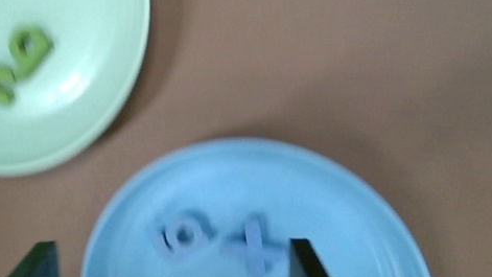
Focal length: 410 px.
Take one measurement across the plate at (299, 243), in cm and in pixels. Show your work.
Physical span ≈ 18.3 cm
Endpoints: (89, 243), (415, 243)
Apparent span = 415 − 89 = 326 px
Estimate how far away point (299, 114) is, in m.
0.237
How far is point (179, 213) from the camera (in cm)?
25.2
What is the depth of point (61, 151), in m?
0.254
